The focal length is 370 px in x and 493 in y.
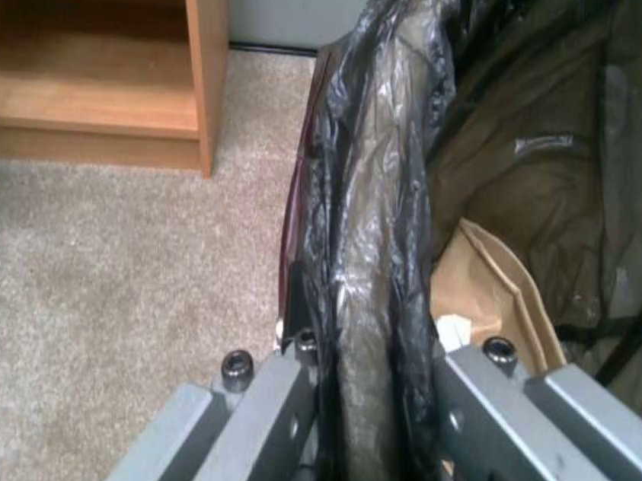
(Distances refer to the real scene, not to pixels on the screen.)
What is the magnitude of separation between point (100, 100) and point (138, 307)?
268mm

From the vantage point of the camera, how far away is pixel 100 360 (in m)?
0.418

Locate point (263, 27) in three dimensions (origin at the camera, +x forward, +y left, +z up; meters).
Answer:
(0.798, 0.121, 0.341)

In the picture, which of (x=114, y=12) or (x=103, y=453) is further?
(x=114, y=12)

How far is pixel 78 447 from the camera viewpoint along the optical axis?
1.209 ft

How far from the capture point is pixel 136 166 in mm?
585

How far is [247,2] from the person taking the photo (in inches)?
30.10

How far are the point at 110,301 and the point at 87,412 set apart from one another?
107 millimetres

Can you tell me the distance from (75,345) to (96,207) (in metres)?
0.172

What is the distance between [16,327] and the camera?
0.422m

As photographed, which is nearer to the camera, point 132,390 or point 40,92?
point 132,390

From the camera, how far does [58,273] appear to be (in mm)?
467

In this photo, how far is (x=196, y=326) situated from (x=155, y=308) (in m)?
0.055

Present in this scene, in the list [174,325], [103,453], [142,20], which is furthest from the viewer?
[142,20]

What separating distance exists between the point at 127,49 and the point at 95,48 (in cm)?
5.1

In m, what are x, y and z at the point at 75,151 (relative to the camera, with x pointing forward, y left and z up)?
(0.560, 0.374, 0.102)

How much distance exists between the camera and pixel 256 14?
781mm

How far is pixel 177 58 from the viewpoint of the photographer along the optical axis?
0.642 meters

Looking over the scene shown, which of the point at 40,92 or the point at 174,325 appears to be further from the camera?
the point at 40,92

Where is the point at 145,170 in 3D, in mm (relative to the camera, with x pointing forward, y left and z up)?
(585, 276, 82)

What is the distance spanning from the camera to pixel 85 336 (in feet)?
1.412

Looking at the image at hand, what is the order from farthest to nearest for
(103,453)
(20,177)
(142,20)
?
1. (142,20)
2. (20,177)
3. (103,453)

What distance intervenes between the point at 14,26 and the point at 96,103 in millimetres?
234
